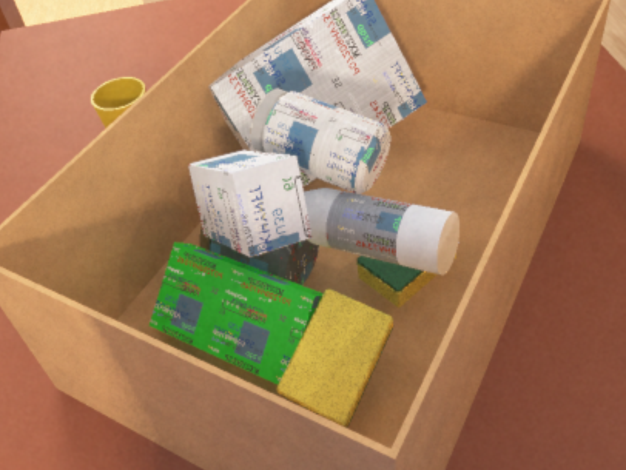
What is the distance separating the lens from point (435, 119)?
98.2 centimetres

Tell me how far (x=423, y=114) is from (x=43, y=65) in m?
0.692

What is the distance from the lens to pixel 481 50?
89.0 cm

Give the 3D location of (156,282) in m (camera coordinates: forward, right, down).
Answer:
(0.828, -0.189, 0.057)

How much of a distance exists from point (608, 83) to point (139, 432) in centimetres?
79.4

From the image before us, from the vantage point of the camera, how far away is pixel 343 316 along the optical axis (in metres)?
0.676

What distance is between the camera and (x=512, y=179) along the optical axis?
885 mm

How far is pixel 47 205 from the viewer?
2.108ft

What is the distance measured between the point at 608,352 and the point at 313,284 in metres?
0.316

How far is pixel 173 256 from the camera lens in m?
0.747

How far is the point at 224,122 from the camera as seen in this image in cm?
86.9

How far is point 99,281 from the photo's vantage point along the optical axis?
0.746 meters

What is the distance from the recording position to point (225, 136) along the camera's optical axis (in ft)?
2.893

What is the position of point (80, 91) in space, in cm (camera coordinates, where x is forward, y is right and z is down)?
(113.3, -39.3, -24.2)

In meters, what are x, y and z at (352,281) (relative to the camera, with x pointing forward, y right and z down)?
(0.800, 0.045, 0.053)

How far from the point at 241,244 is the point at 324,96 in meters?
0.299
